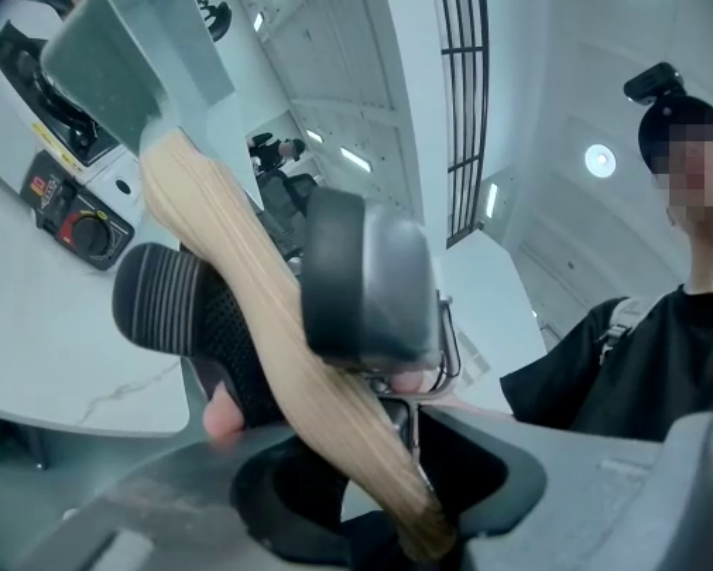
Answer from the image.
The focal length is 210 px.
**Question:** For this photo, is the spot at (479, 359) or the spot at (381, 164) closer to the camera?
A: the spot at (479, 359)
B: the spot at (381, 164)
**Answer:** A: the spot at (479, 359)

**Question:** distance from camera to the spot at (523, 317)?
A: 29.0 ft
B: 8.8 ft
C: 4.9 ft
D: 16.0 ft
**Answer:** B: 8.8 ft

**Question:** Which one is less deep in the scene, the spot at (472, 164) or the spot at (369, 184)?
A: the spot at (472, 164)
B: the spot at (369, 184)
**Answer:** A: the spot at (472, 164)

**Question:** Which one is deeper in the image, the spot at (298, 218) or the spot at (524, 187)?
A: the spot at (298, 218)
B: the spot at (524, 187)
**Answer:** B: the spot at (524, 187)

